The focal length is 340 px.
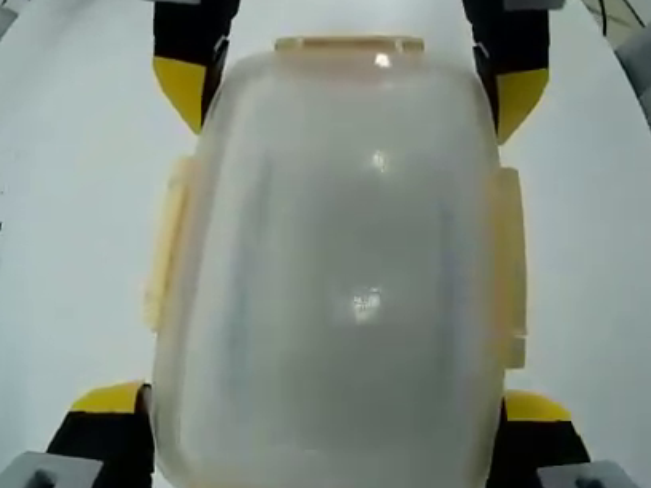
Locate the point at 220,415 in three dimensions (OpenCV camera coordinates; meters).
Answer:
(-0.031, 0.052, 0.089)

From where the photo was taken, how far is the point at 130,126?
8.59 inches

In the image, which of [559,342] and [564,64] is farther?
[564,64]

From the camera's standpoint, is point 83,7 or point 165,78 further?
point 83,7

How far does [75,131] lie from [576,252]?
1.284 ft

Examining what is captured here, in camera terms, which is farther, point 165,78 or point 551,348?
point 551,348

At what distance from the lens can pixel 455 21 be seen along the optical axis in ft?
0.69

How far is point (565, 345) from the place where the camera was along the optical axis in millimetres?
141

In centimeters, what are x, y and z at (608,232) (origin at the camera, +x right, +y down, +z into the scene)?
(17.4, -0.6, 15.3)

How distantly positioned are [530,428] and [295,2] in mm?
316

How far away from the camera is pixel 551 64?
191 millimetres

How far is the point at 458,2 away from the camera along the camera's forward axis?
0.22 meters

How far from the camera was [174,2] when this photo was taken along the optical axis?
6.9 cm

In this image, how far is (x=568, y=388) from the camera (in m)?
0.13

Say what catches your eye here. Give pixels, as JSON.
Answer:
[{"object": "white worktop", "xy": [10, 318]}, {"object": "clear plastic food container", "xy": [335, 303]}]

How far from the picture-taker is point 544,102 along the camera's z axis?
0.18 meters

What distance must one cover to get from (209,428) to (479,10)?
14.6 centimetres

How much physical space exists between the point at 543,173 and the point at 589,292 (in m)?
0.08
